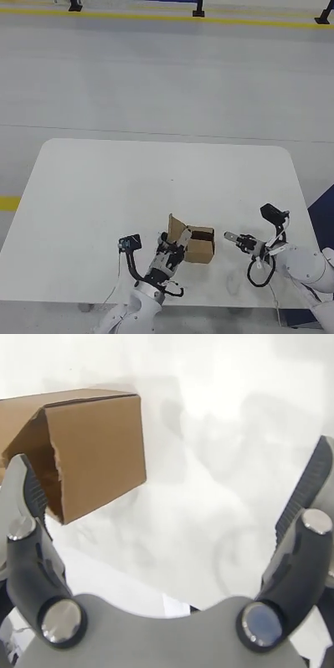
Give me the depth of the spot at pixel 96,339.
20.8 cm

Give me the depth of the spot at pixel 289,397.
13.9 cm

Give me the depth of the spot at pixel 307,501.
8.3 cm

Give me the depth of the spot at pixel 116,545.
30.6 cm

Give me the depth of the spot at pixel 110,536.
30.8 cm

